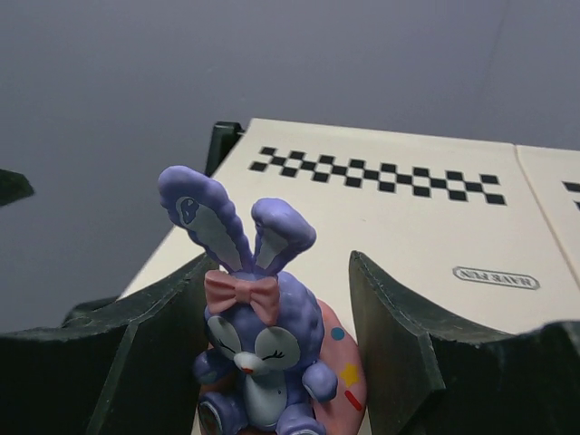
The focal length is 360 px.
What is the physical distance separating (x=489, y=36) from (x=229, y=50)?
41.4 centimetres

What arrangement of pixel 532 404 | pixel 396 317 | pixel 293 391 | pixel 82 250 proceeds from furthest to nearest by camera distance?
pixel 82 250
pixel 293 391
pixel 396 317
pixel 532 404

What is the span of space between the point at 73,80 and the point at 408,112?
0.466 metres

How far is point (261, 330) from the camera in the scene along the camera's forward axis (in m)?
0.096

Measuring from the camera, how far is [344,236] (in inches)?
8.52

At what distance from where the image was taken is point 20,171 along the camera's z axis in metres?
0.416

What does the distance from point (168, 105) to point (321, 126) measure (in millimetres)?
210

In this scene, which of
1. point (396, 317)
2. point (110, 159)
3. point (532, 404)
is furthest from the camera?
point (110, 159)

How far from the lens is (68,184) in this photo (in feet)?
1.453

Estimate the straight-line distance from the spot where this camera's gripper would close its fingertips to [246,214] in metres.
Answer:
0.090

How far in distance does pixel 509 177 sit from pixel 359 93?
0.303 m

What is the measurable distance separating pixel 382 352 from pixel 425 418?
0.023 meters

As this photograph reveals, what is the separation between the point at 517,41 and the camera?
1.758ft

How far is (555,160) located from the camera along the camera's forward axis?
27.8 cm

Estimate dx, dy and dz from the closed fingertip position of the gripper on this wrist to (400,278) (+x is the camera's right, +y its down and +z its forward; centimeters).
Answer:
(6.1, 1.5, 4.2)

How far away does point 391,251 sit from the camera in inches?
8.13

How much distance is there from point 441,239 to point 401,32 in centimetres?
38.9

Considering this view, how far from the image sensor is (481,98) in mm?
617

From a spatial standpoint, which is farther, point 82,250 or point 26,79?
point 82,250

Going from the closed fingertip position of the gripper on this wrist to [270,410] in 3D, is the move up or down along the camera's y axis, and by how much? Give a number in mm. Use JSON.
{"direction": "down", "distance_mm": 36}

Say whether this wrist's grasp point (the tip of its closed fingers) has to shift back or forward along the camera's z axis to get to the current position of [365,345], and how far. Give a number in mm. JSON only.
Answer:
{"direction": "back", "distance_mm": 39}

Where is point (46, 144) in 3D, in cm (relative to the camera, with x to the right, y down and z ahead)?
(-29.1, -8.3, 40.8)

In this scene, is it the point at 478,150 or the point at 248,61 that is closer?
the point at 478,150

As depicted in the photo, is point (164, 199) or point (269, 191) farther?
point (269, 191)

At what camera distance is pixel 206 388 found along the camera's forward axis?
0.110 meters

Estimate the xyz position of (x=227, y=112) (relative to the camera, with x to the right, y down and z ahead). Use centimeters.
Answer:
(-8.9, -13.1, 45.3)

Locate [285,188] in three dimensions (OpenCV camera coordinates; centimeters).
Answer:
(-0.8, -2.0, 25.5)
